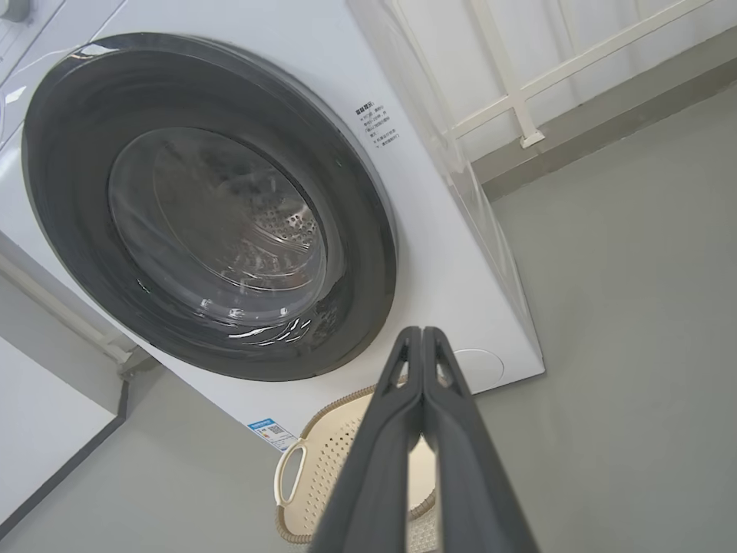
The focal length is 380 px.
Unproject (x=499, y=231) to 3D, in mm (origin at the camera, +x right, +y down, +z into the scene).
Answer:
(259, -88, 722)

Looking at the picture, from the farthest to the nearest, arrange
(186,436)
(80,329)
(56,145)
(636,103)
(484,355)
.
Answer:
(80,329) → (186,436) → (636,103) → (484,355) → (56,145)

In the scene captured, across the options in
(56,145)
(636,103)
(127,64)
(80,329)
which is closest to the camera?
(127,64)

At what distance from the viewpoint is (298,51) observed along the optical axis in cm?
37.0

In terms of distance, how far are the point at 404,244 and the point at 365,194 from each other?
0.314ft

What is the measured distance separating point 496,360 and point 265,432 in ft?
1.56

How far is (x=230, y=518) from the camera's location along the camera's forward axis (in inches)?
30.33

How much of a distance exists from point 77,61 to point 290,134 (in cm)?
21.1

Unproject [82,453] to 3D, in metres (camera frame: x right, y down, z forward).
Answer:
(-1.143, 0.710, 1.596)

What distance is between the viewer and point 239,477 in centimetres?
85.5

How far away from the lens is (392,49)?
453mm

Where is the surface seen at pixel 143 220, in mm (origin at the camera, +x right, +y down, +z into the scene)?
(-299, -75, 534)

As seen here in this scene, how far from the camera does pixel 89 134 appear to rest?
435mm

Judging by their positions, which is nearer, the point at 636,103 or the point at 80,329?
the point at 636,103

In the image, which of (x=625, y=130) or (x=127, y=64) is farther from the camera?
(x=625, y=130)

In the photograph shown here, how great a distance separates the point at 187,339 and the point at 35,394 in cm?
147.3

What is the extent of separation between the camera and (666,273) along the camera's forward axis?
0.57 metres

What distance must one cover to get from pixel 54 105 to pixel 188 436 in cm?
100.8

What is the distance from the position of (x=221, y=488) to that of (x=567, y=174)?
3.891ft

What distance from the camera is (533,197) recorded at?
3.375 ft

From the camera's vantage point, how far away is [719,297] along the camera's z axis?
0.48 meters

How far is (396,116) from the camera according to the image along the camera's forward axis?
0.39 metres

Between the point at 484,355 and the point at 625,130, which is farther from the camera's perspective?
the point at 625,130
